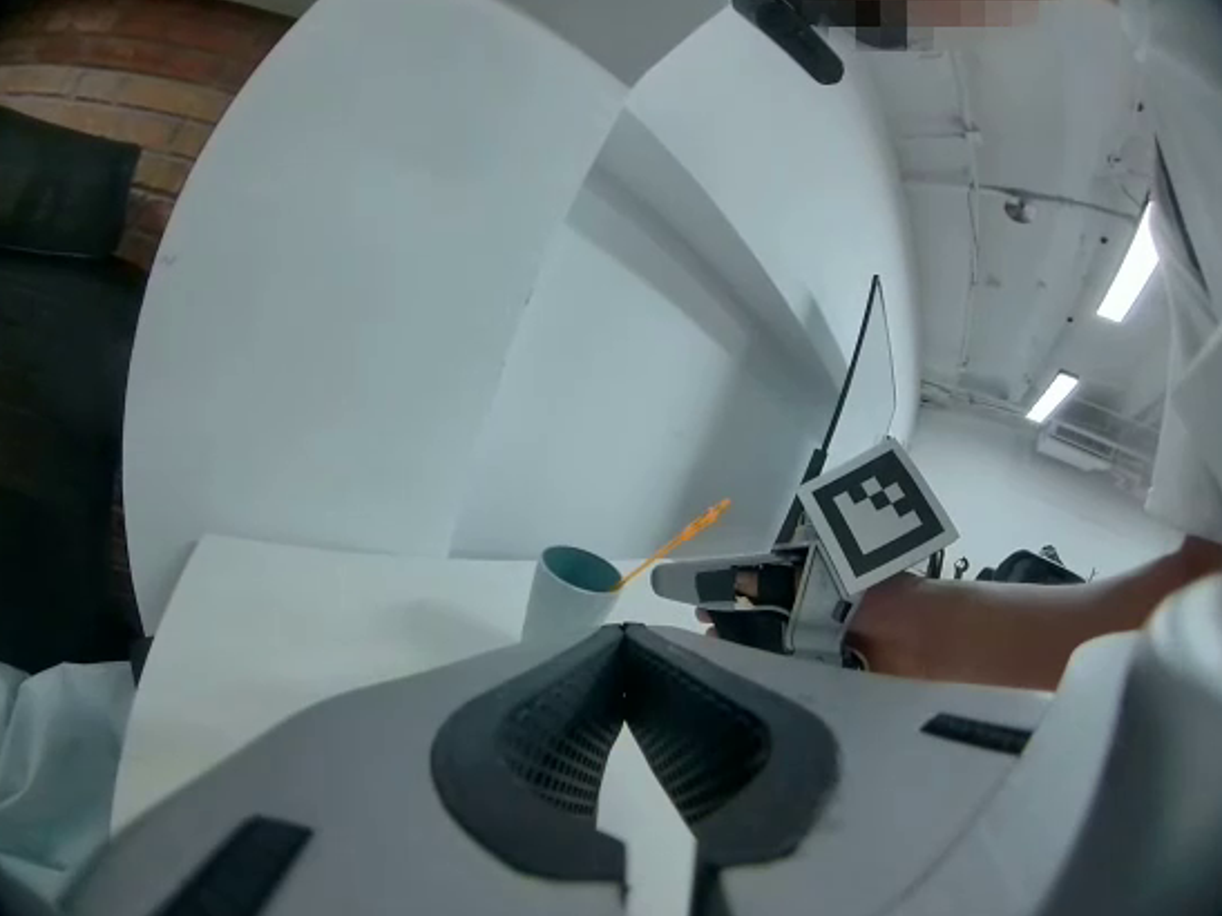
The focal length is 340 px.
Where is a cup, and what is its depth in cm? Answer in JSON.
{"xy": [573, 590], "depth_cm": 25.5}
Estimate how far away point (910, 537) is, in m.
0.132
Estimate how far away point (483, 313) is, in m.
0.353
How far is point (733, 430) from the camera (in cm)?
107.7
